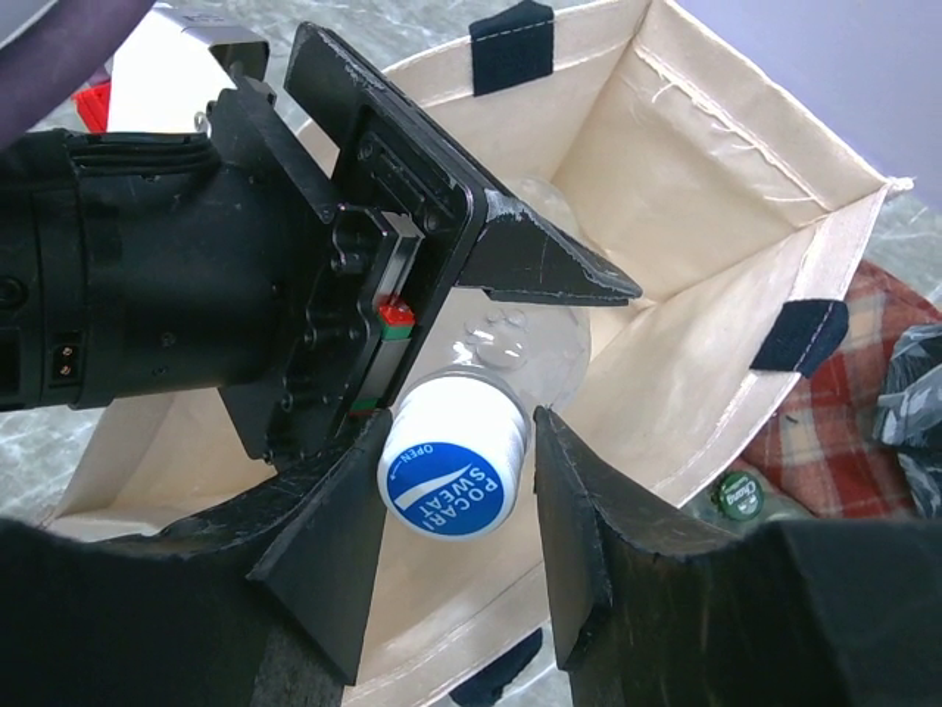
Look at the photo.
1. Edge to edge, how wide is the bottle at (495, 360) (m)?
0.03 m
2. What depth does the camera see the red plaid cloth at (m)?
0.47 m
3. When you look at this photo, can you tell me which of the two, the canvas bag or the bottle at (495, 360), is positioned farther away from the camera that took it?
The canvas bag
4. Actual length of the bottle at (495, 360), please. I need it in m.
0.06 m
